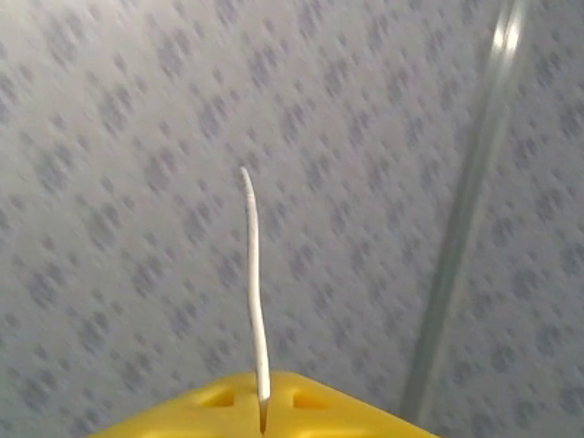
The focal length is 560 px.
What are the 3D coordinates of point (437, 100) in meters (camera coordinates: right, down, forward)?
(0.220, -0.180, 0.859)

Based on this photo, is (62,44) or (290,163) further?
(290,163)

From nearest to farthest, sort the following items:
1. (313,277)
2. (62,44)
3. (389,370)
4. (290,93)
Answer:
1. (62,44)
2. (290,93)
3. (313,277)
4. (389,370)

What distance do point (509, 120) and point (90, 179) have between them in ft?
2.131

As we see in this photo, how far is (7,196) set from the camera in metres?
0.533

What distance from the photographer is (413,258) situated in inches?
37.41

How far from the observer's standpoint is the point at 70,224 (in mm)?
581

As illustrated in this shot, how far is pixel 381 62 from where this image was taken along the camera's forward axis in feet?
2.520

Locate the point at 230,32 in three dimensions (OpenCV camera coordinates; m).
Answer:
(-0.070, -0.211, 0.620)

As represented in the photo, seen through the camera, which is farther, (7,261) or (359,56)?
(359,56)

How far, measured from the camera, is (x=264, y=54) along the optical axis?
0.655 meters

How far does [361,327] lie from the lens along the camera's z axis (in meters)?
0.928

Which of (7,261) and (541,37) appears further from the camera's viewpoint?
(541,37)

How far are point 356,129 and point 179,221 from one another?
11.14 inches

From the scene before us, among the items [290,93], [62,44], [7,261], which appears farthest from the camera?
[290,93]

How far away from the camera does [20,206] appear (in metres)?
0.544

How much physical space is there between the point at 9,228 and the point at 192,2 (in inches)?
11.88

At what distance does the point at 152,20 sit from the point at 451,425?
837mm

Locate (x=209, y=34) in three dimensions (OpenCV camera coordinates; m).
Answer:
(-0.092, -0.203, 0.605)

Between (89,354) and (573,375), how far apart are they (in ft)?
2.211

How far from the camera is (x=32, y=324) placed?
59.0cm

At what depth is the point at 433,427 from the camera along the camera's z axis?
41.16 inches

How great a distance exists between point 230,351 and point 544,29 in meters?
0.659
